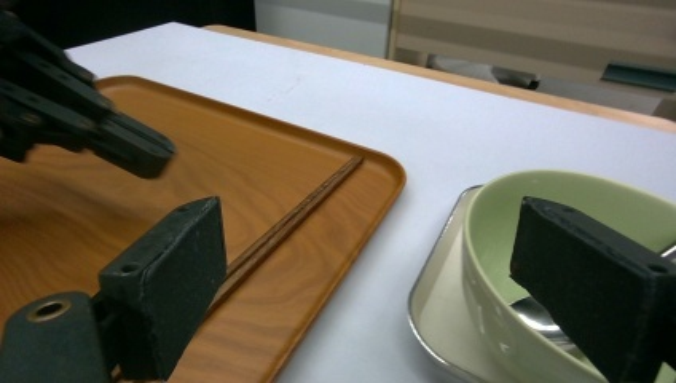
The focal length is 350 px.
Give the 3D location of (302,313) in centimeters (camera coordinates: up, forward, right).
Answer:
(-6.7, 18.8, -1.9)

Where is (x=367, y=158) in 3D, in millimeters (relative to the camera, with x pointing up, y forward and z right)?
(28, 300, 26)

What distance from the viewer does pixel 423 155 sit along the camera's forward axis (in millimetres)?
318

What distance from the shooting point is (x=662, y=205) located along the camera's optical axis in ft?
0.56

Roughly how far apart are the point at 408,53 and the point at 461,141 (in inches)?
56.99

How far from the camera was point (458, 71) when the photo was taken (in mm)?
1833

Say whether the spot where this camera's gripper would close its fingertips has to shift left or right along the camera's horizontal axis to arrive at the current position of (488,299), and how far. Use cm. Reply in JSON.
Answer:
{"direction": "right", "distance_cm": 4.8}

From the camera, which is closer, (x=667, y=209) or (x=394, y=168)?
(x=667, y=209)

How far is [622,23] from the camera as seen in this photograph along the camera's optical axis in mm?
1056

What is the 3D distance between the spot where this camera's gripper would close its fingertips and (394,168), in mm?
178

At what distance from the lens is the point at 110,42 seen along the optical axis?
548 millimetres

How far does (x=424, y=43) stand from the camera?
1418 mm

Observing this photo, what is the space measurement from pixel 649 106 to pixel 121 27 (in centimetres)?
208.2

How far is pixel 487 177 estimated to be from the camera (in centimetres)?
29.3

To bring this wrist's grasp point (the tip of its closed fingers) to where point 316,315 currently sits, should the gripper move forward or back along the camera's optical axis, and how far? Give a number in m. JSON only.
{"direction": "forward", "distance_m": 0.064}

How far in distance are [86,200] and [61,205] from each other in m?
0.02

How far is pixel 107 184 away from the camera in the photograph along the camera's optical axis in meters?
0.27

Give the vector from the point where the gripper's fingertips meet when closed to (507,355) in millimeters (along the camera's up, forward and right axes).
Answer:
(-57, 21, 57)

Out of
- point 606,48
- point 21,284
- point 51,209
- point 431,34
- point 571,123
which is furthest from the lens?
point 431,34

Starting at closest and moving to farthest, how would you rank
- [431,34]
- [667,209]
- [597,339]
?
1. [597,339]
2. [667,209]
3. [431,34]

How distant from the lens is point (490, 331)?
0.445 feet

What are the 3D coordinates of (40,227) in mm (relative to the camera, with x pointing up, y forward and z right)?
(-24, 232, -200)

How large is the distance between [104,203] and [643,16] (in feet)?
4.69

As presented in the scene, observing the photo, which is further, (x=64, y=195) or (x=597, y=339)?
(x=64, y=195)

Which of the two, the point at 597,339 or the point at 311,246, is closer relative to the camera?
the point at 597,339

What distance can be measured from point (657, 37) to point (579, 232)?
55.23 inches

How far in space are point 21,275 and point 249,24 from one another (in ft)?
5.15
